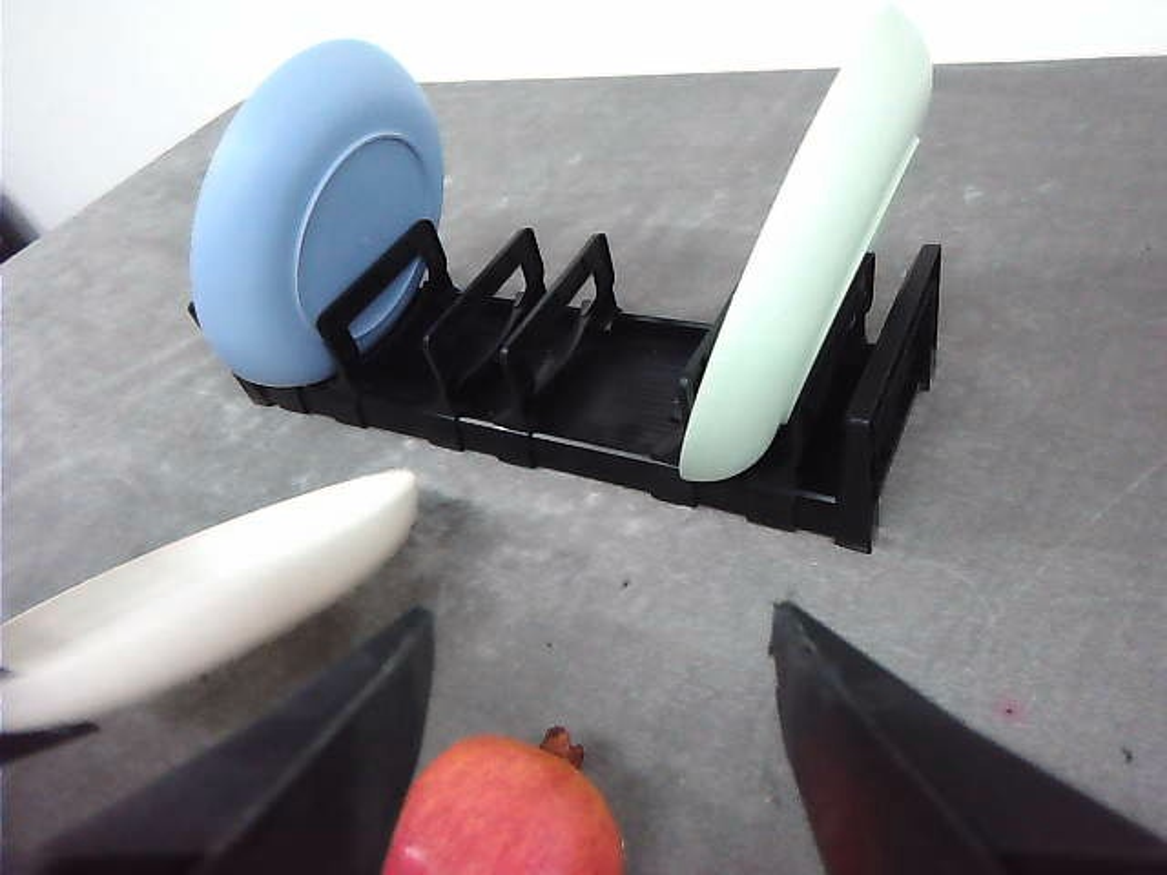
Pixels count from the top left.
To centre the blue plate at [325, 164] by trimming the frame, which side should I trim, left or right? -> Right
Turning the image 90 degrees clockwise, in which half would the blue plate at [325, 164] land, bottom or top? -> Top
